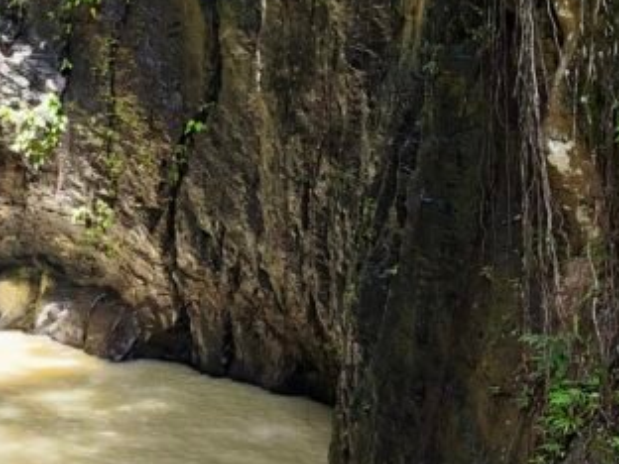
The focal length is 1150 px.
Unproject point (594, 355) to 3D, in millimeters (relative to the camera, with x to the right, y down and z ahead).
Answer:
(957, 427, 4312)

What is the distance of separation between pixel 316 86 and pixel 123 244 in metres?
3.12

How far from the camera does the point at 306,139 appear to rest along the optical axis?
9.24 m

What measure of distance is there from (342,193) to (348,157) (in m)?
0.28

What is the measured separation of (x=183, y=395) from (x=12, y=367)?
172 cm

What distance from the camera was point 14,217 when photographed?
462 inches

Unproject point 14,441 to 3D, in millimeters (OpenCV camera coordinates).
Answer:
(-2159, 1546, 8277)

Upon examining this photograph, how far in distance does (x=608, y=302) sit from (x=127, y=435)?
5.20 metres

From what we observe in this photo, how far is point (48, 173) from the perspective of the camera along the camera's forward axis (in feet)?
37.5

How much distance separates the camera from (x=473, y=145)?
518 cm

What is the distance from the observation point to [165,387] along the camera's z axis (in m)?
10.3

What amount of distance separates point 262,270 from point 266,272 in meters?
0.06

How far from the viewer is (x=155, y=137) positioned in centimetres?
1084

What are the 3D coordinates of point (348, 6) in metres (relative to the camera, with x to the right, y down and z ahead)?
(0.26, -1.66, 8.65)

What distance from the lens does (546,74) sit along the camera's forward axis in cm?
455

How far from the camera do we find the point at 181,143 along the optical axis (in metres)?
10.6

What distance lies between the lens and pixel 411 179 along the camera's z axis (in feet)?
18.9
